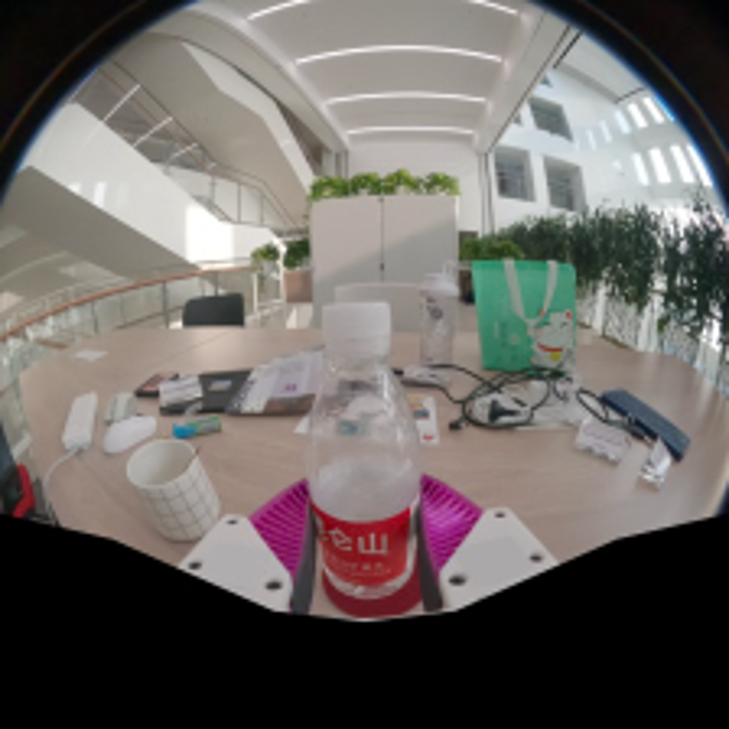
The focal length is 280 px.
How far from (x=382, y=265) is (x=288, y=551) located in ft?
9.326

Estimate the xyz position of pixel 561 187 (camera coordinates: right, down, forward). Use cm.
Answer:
(429.5, -386.9, 412.5)

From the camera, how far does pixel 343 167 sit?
5.559 metres

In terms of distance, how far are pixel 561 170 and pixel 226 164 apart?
7.042 metres

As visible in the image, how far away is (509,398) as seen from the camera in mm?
446

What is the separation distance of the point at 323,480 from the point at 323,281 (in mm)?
2929

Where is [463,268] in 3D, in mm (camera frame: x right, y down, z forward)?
(952, -922, 2562)

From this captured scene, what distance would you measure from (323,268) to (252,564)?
2.970 m

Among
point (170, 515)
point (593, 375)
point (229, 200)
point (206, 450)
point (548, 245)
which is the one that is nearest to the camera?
point (170, 515)

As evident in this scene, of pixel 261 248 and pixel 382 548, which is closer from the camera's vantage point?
pixel 382 548

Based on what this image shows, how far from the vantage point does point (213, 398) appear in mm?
466

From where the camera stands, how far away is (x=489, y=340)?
58.4cm

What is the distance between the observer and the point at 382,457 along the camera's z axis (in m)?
0.100

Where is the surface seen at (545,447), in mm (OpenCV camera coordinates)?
(250, 118, 327)

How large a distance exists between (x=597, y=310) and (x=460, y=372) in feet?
11.357

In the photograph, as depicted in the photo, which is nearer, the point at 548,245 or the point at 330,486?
the point at 330,486

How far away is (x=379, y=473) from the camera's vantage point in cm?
9.9

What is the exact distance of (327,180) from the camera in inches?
101.90

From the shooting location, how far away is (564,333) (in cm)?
49.9

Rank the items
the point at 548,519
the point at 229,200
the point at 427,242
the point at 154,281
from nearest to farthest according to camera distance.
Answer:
the point at 548,519 < the point at 427,242 < the point at 154,281 < the point at 229,200

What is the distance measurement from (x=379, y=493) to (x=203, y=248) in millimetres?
4645

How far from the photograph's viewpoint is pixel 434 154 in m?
5.055

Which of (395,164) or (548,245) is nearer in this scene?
(548,245)
